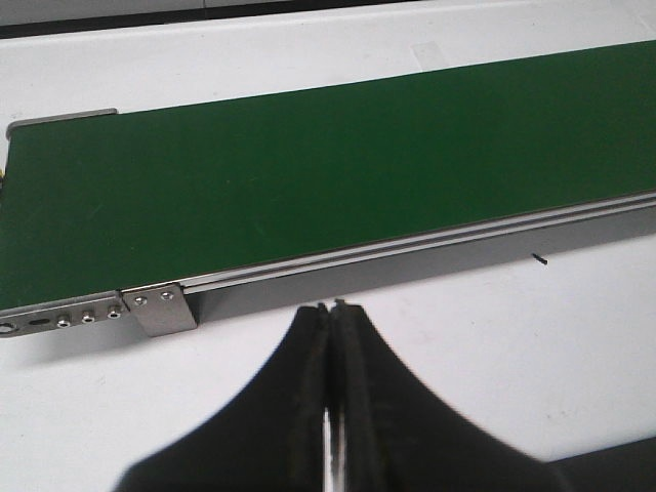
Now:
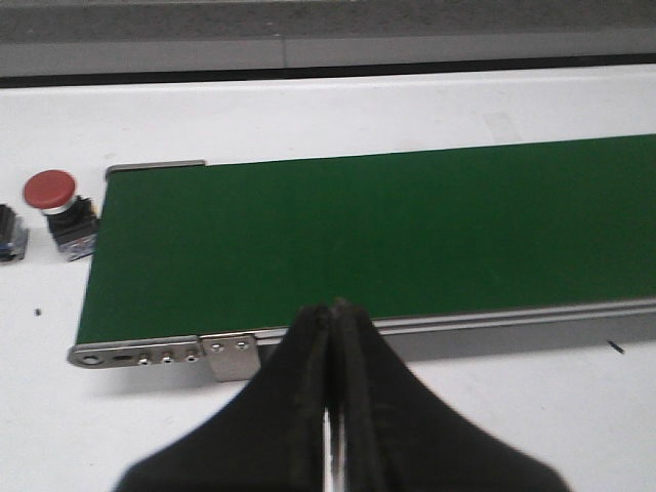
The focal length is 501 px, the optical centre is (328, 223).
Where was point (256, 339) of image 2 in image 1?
[182, 288]
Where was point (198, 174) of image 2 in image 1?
[109, 124]
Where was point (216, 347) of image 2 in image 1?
[140, 301]
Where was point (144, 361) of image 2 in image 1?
[62, 323]
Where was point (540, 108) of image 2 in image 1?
[469, 35]
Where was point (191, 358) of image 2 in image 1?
[113, 314]
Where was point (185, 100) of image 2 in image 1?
[96, 49]
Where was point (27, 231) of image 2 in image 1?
out of view
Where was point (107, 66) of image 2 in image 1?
[6, 17]
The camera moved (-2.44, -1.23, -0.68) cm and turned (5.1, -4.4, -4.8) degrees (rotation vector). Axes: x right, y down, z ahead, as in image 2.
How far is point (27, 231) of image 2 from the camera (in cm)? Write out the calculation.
Same point in image 1: out of view, so can't triangulate
Depth by eye ≈ 43.9 cm
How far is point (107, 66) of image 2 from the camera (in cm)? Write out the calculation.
Same point in image 1: (6, 17)
Lens distortion: small
With the camera's turn undone = (6, 17) rotated by (-5.1, 4.4, 4.8) degrees = (82, 52)
Parallax in x = 82 - 107 = -25 px
Pixels from centre = 82 - 328 = -246 px
Depth = (focal length × move right - pixels from centre × move ahead) / parallax = (501 × (-2.44) - (-246) × (-0.68)) / (-25) = (-1222.44 - 167.28) / (-25) = -1389.72 / (-25) = 55.6 cm
